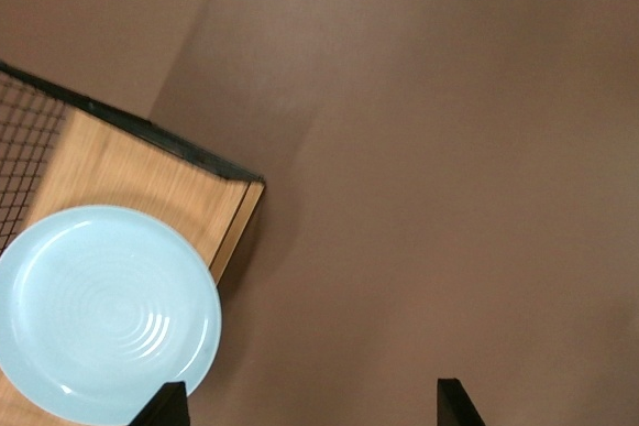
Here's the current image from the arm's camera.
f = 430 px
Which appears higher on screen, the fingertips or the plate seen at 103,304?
In the frame, the plate seen at 103,304 appears higher than the fingertips.
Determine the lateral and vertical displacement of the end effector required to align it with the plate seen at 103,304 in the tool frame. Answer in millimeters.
Move 183 mm to the left and 22 mm down.
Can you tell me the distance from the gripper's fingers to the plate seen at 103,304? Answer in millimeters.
The plate seen at 103,304 is 262 mm away.
